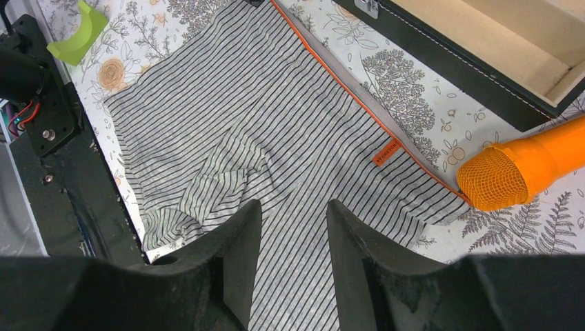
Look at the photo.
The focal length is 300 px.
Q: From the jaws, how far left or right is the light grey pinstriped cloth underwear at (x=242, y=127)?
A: 5.5cm left.
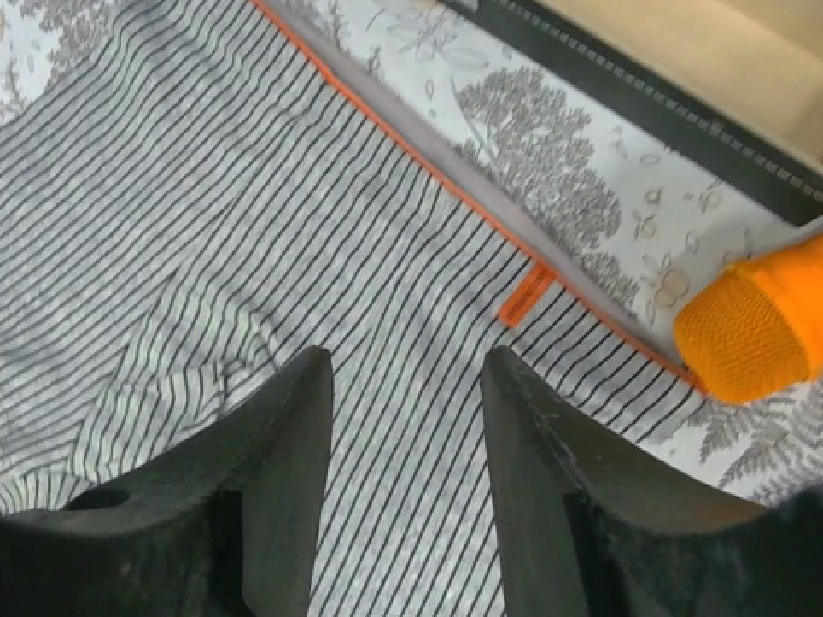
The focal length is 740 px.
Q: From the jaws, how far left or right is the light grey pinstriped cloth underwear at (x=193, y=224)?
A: 10.0cm left.
